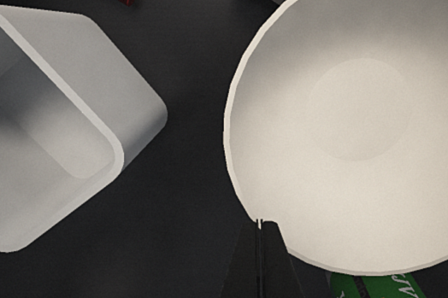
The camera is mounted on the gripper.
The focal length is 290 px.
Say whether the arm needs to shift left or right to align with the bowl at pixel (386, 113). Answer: My answer: right.
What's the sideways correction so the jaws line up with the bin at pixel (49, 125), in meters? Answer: Close to 0.141m to the left.
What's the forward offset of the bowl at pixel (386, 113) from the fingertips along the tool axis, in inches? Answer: 4.6in from the fingertips.
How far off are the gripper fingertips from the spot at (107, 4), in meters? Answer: 0.169m, roughly.
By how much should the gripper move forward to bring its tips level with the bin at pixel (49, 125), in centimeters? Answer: 11.5cm.
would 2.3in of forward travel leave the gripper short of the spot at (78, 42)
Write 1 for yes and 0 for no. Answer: 1
